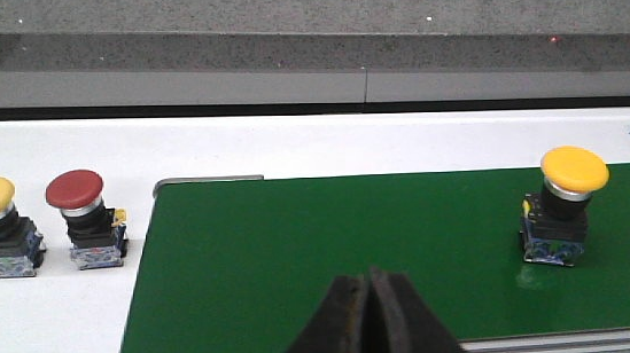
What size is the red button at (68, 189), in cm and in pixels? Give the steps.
Actual size: about 3.7 cm
Edge pixels: (46, 189), (101, 189)
Size in the image = 101 - 46 = 55 px
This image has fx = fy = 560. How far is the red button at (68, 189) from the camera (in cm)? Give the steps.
Distance = focal length * actual size / size in the image = 560 * 3.7 / 55 = 37.7 cm
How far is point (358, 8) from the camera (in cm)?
58.8
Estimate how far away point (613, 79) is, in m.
0.621
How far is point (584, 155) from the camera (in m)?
0.359
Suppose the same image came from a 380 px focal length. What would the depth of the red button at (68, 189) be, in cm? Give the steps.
Distance = focal length * actual size / size in the image = 380 * 3.7 / 55 = 25.6 cm
